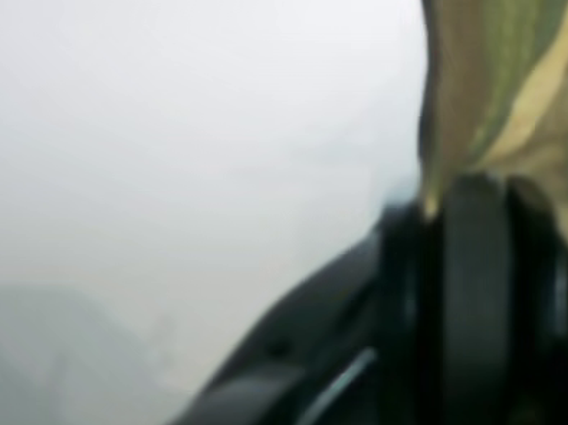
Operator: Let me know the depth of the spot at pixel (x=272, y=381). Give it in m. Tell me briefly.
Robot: Its depth is about 0.082 metres.
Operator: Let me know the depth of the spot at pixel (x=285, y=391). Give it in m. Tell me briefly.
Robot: Its depth is about 0.080 metres.
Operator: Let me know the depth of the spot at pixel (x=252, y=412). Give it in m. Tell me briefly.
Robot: Its depth is about 0.077 metres.
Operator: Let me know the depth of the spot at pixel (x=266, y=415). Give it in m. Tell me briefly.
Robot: Its depth is about 0.077 metres.
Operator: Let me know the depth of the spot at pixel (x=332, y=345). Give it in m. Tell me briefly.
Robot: Its depth is about 0.088 metres.
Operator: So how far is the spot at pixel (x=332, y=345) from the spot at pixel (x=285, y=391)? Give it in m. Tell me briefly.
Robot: Approximately 0.010 metres.
